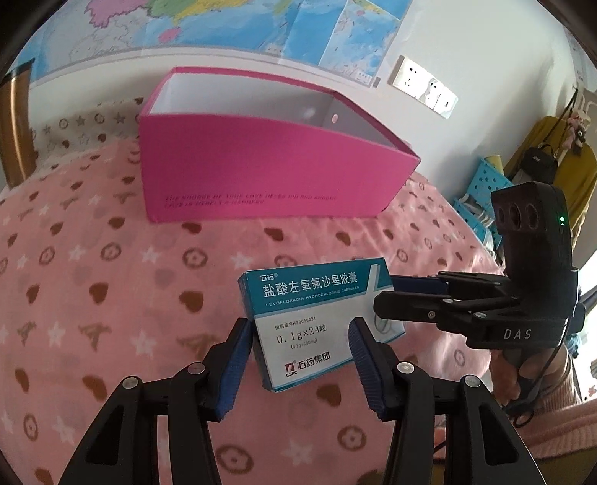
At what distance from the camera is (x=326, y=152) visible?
202mm

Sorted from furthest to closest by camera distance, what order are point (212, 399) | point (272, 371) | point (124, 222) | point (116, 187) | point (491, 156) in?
point (491, 156)
point (116, 187)
point (124, 222)
point (272, 371)
point (212, 399)

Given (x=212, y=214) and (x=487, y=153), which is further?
(x=487, y=153)

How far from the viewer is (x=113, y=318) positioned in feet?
0.397

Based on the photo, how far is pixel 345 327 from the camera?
5.26 inches

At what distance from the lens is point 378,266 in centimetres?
16.3

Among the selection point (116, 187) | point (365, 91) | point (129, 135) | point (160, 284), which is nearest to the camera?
point (160, 284)

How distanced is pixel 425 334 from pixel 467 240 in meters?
0.303

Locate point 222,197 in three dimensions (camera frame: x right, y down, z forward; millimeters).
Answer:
(-69, -41, 203)

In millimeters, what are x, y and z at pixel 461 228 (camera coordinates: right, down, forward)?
(344, -38, 414)

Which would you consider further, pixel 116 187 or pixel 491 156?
pixel 491 156

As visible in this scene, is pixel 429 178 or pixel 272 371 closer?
pixel 272 371

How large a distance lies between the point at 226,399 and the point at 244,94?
0.407 metres

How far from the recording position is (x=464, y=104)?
48.7 cm

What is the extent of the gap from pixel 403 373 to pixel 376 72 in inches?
21.14

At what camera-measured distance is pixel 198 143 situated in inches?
6.05

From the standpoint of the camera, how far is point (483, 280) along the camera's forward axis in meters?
0.157

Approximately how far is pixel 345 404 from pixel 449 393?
0.326 ft

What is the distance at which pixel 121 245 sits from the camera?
0.533 ft

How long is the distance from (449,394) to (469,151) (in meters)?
0.914

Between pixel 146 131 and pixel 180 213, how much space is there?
0.284 ft

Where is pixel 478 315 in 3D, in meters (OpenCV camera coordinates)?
(0.095, 0.036, 0.092)

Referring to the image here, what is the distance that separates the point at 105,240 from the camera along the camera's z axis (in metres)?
0.159
